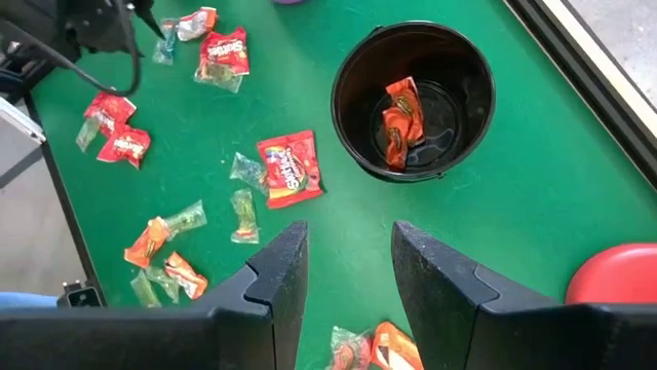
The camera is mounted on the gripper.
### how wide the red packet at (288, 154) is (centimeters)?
About 6.9 cm across.

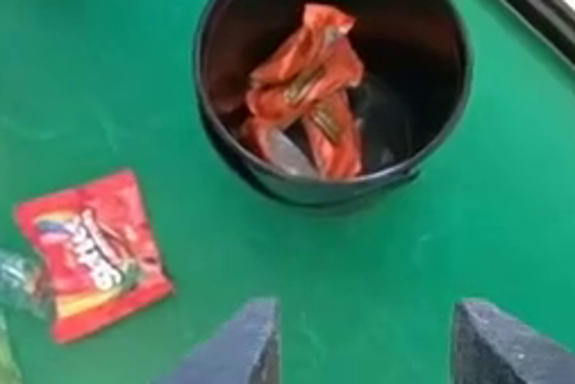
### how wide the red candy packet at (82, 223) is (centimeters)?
About 6.6 cm across.

